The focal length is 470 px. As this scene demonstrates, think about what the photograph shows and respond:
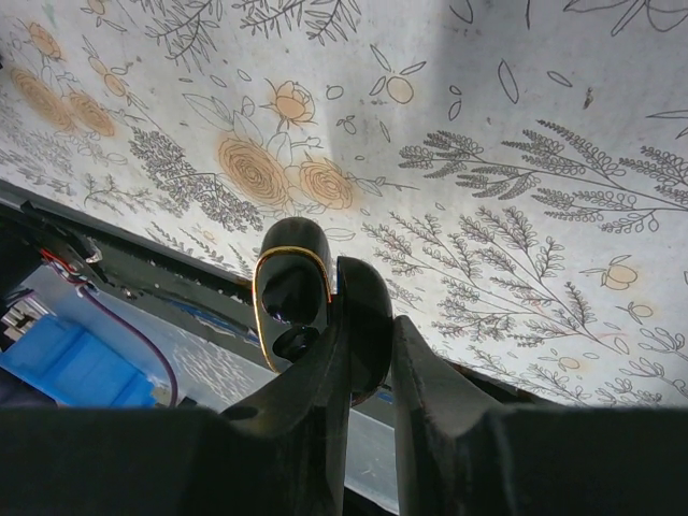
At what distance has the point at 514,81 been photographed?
0.126m

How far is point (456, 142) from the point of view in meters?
0.152

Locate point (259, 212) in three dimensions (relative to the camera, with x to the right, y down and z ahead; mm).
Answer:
(-44, -24, 249)

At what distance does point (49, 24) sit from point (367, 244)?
6.82 inches

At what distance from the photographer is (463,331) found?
0.236 metres

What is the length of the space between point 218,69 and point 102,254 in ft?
1.047

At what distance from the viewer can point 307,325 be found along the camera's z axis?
0.463 feet

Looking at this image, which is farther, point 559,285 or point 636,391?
point 636,391

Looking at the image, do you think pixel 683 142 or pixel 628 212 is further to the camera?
pixel 628 212

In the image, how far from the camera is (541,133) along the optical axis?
13.3 centimetres

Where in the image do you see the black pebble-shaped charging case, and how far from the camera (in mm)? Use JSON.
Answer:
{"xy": [292, 290], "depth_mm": 135}

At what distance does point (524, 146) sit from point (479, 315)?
0.100 meters

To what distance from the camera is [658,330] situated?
0.167 m

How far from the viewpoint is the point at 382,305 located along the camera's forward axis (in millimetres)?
128

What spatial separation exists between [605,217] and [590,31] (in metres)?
0.060

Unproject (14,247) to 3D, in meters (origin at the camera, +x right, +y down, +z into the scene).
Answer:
(-0.324, -0.010, 0.476)

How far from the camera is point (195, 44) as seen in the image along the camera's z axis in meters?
0.179

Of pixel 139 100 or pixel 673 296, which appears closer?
pixel 673 296
